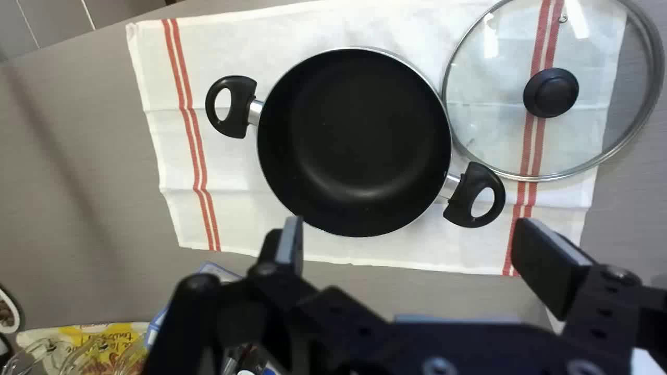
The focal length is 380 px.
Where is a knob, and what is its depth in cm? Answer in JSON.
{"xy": [551, 92], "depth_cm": 44.1}
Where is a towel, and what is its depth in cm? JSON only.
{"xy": [242, 179], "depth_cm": 65.3}
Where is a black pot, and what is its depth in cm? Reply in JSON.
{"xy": [360, 140], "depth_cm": 57.9}
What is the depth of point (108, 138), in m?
0.683
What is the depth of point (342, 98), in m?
0.556
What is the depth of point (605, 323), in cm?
9.0
